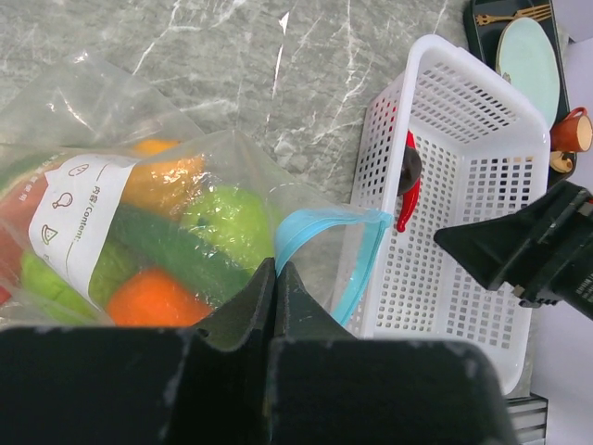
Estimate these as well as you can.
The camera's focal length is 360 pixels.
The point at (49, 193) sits 0.219 m from the camera.
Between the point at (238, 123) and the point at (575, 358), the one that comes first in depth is the point at (238, 123).
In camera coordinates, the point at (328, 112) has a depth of 0.410 m.
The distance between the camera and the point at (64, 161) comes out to 0.235 m.
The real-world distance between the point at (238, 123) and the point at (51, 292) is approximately 0.214 m.
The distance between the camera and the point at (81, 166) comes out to 0.228 m.
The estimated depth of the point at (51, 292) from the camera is 0.245 m.
